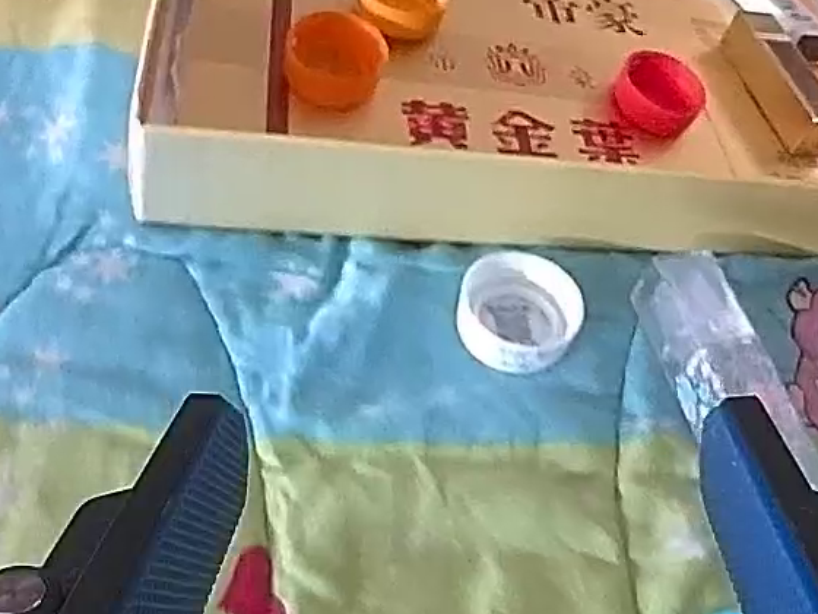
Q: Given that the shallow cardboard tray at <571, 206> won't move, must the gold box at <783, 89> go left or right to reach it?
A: left
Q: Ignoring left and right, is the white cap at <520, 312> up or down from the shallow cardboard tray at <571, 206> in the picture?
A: down
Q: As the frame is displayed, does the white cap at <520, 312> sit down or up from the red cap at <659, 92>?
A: down
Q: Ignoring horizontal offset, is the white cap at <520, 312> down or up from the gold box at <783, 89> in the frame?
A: down
